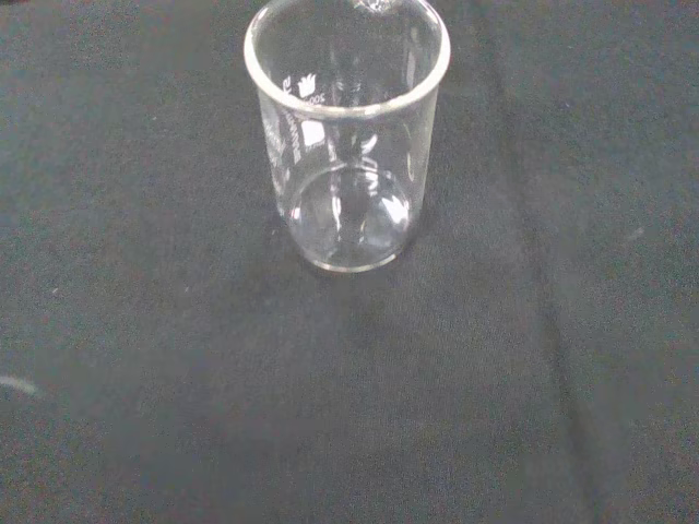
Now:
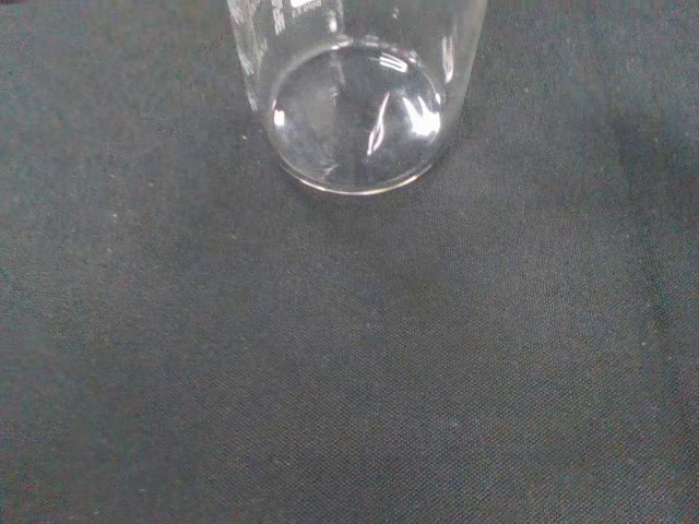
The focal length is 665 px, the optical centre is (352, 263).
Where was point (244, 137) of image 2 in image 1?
[273, 232]
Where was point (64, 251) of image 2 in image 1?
[152, 315]
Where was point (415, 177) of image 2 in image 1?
[391, 257]
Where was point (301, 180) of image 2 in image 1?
[313, 262]
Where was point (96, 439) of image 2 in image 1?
[180, 439]
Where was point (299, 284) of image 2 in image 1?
[313, 332]
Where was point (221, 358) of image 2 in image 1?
[261, 384]
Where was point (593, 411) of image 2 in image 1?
[512, 411]
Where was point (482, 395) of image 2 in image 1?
[437, 403]
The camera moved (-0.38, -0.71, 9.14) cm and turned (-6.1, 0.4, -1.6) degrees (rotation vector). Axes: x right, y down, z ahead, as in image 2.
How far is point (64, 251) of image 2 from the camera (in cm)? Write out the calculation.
In image 1: (152, 315)
Lens distortion: small
Corrected for the turn = (152, 315) rotated by (6.1, -0.4, 1.6) degrees = (147, 238)
Shift in x = 147 - 64 = 83 px
Pixels from centre = 147 - 352 = -205 px
Depth = (focal length * move right - pixels from centre * move ahead) / shift = (665 * (-0.38) - (-205) * 9.14) / 83 = (-252.7 - (-1873.7)) / 83 = 1621 / 83 = 19.5 cm
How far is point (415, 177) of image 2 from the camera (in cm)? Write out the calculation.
In image 1: (391, 257)
Lens distortion: small
Corrected for the turn = (391, 257) rotated by (6.1, -0.4, 1.6) degrees = (388, 187)
Shift in x = 388 - 415 = -27 px
Pixels from centre = 388 - 352 = 36 px
Depth = (focal length * move right - pixels from centre * move ahead) / shift = (665 * (-0.38) - 36 * 9.14) / (-27) = (-252.7 - 329.04) / (-27) = -581.74 / (-27) = 21.5 cm
